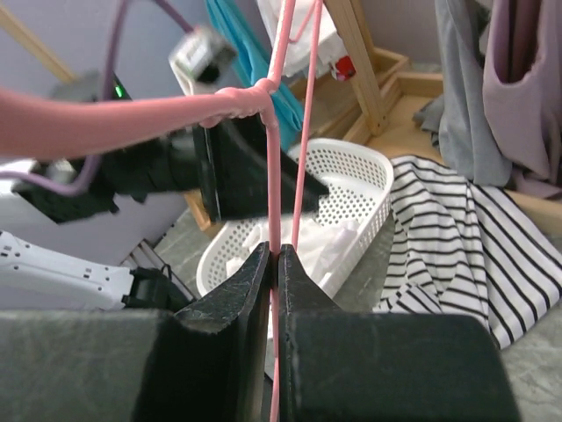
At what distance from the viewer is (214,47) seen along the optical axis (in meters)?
0.277

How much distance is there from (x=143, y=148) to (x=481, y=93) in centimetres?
34.6

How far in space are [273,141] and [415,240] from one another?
0.444 m

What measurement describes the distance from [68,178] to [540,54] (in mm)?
421

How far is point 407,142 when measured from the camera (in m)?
0.653

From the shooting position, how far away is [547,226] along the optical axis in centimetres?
44.6

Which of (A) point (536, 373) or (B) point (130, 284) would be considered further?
(B) point (130, 284)

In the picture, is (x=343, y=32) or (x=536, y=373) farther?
(x=343, y=32)

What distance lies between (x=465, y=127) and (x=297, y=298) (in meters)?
0.415

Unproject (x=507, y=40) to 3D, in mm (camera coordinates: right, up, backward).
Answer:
(183, 140, -283)

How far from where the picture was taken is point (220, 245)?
628 mm

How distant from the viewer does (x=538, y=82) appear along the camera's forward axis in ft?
0.968

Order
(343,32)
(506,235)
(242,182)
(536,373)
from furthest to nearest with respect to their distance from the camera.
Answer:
(343,32), (506,235), (536,373), (242,182)

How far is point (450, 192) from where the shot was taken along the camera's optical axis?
497mm

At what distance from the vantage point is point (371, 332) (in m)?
0.033

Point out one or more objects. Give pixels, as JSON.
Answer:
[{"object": "thin pink hanger", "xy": [274, 166]}]

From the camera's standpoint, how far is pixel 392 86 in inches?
27.95

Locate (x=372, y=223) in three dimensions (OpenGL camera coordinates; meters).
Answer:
(0.128, -0.022, -0.515)
